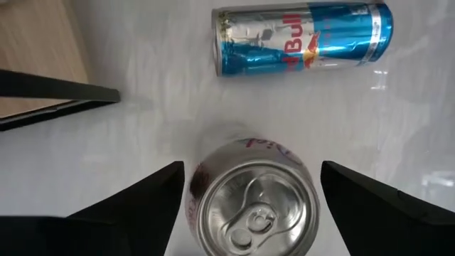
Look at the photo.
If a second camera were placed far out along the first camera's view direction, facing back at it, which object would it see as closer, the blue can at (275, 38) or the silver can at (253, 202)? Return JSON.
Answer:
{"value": "the blue can"}
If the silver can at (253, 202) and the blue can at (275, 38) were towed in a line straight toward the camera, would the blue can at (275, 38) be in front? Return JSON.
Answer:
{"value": "no"}
